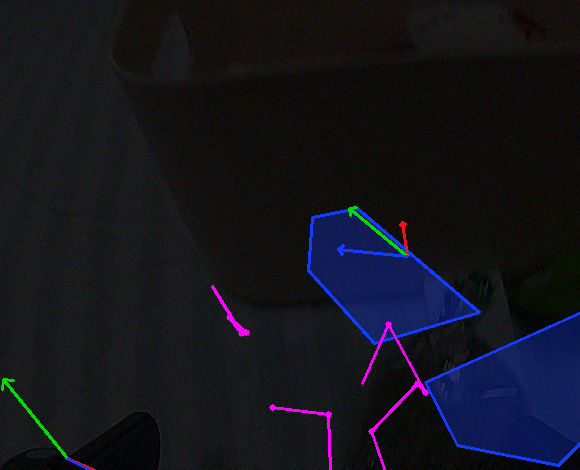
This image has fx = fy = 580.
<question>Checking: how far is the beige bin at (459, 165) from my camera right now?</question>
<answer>17.2cm</answer>
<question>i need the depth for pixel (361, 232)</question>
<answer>19.9cm</answer>
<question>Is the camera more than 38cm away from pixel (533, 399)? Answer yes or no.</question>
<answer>no</answer>
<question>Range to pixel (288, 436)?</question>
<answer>19.4cm</answer>
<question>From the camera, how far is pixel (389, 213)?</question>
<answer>19.1cm</answer>
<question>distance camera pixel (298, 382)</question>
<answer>20.9cm</answer>
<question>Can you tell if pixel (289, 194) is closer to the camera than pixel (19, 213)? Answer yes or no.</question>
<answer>yes</answer>
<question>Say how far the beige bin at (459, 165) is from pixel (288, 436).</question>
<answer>10.8cm</answer>
